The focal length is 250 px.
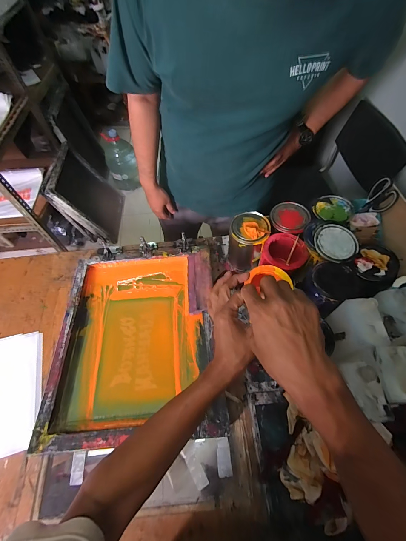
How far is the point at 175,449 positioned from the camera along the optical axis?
35.7cm

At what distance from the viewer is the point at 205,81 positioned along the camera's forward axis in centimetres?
47.3

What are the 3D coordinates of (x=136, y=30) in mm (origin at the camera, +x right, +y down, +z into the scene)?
(-124, -449, 474)

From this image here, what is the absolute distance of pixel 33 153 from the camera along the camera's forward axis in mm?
1585

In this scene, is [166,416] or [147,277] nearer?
[166,416]

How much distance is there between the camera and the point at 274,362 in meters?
0.28

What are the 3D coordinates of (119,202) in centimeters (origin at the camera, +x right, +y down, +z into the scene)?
(-63.9, -52.1, 194.8)

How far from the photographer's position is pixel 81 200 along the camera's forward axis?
5.782ft

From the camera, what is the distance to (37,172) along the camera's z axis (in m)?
1.54

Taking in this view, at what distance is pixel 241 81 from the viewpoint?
461 mm

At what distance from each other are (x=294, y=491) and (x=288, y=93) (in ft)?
2.54

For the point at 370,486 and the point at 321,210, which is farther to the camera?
the point at 321,210

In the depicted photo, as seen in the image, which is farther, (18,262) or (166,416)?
(18,262)

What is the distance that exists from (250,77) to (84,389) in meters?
0.73

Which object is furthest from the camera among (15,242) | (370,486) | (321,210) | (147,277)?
(15,242)

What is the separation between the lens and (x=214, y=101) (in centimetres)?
50.4

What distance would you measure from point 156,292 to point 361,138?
881mm

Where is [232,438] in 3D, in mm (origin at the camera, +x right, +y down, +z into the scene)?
(65, 373, 564)

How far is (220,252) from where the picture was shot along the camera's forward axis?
0.81m

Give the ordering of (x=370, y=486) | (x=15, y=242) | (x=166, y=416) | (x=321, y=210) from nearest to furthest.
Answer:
1. (x=370, y=486)
2. (x=166, y=416)
3. (x=321, y=210)
4. (x=15, y=242)

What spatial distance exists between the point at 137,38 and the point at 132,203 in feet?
4.89

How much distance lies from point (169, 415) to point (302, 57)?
613 millimetres

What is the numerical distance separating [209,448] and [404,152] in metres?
0.99
